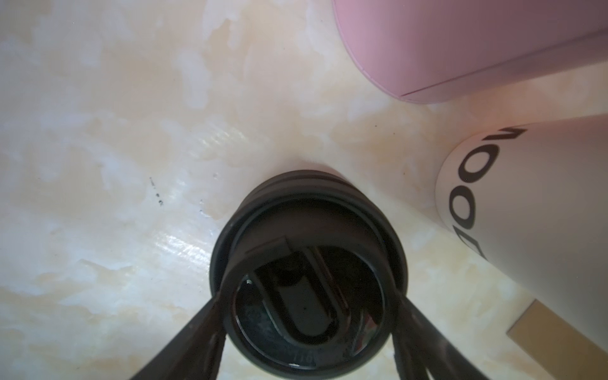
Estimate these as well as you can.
(1) To get my fingers lined up with the black sip lid seen at column 309, row 304, which way and how far do I move sideways (centimeters)? Reply in plain English.
Solution: I'd say 0.2 cm to the right.
(2) Quick one: depth of the black sip lid seen at column 309, row 304 (centimeters)? Reply in plain English.
Solution: The camera is 8.1 cm from the black sip lid seen at column 309, row 304.
